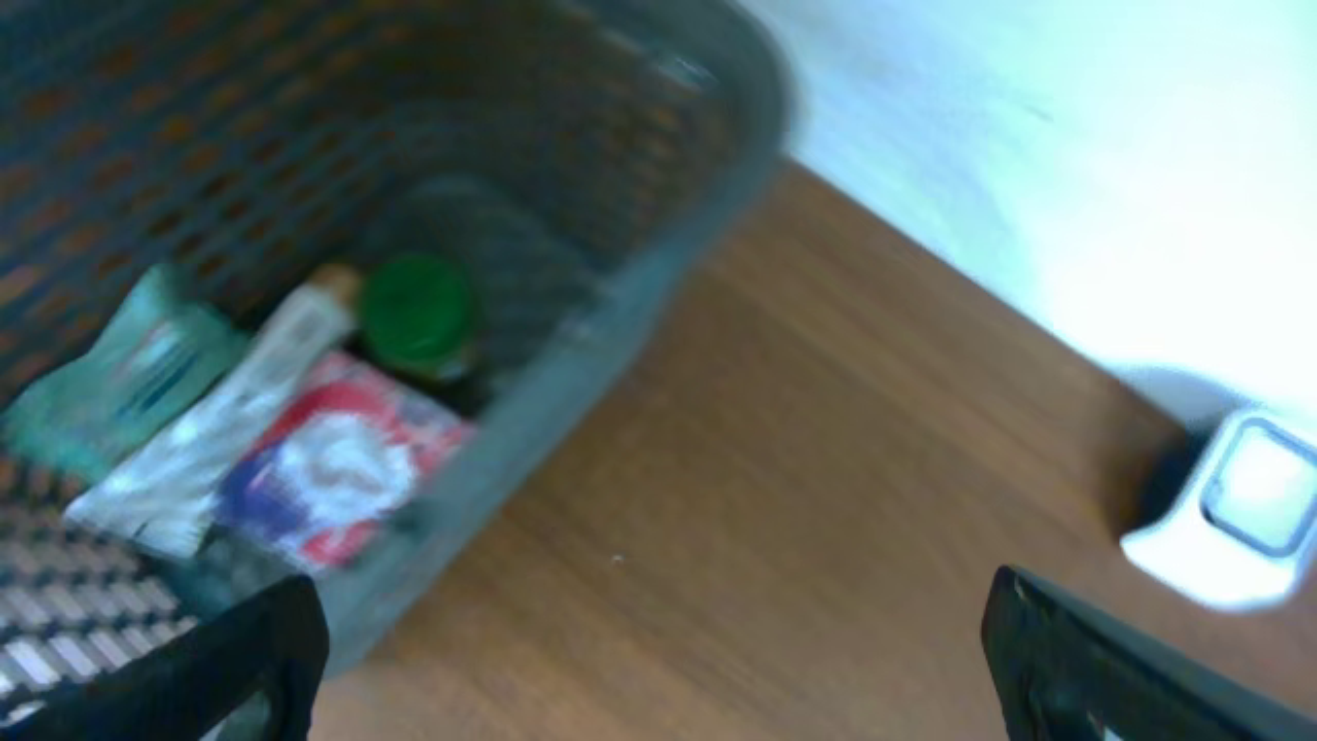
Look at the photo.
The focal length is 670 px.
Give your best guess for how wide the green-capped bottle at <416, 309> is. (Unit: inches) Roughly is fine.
around 3 inches
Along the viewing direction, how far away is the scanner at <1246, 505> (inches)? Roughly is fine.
around 19 inches
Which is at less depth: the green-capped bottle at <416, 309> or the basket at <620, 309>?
the basket
